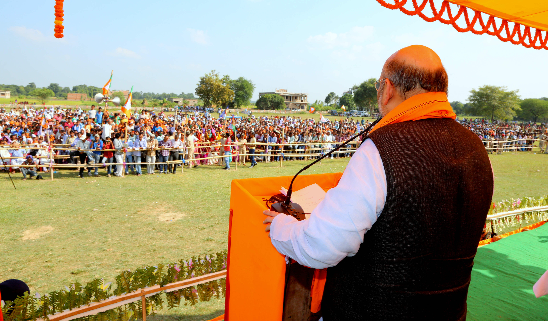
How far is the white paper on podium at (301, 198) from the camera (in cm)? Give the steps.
Opposite edges: (281, 187), (309, 216)
Actual span: about 20.2 cm
Span in pixels = sqrt((309 - 281)^2 + (216 - 187)^2) = 40 px
Focal length: about 320 px
Distance = focal length * actual span / span in pixels = 320 * 20.2 / 40 = 161.6 cm
